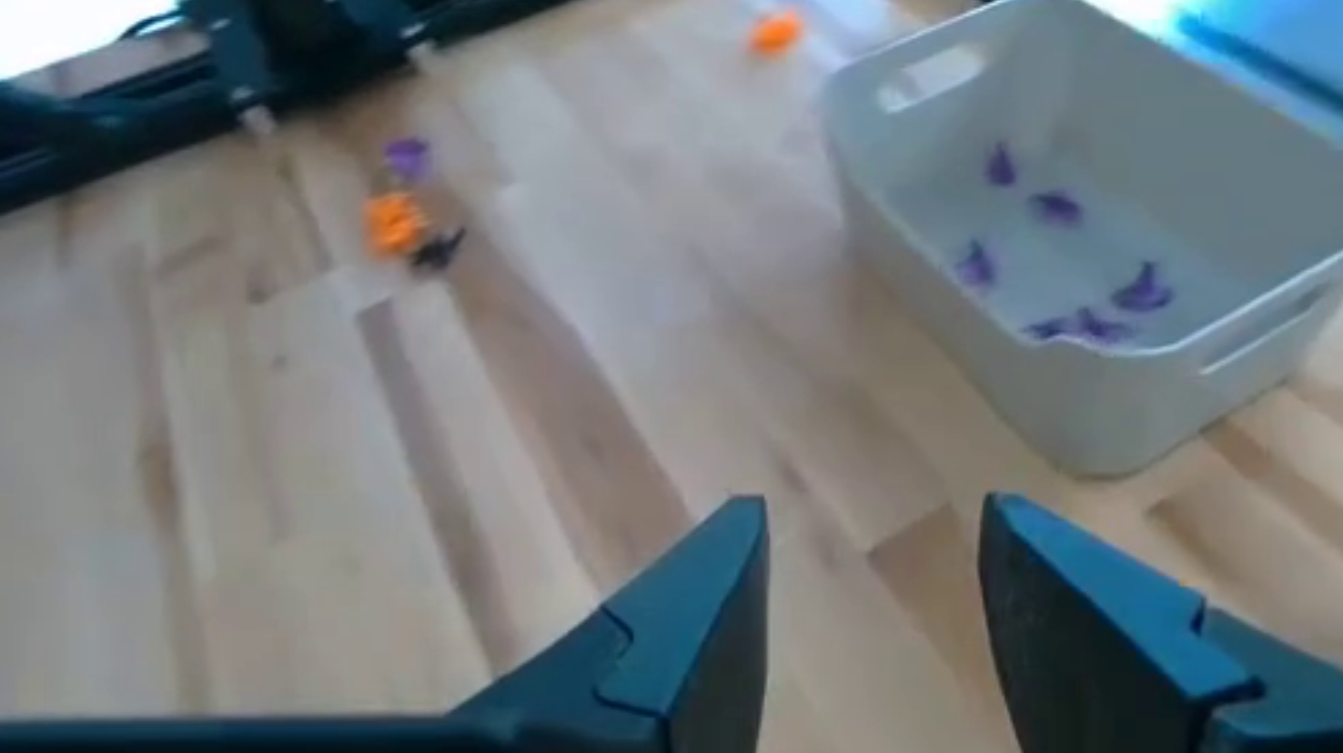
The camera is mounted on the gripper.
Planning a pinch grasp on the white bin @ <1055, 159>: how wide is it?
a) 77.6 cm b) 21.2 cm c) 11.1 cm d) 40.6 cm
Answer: b
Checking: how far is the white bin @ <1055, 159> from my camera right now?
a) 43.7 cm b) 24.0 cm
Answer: a
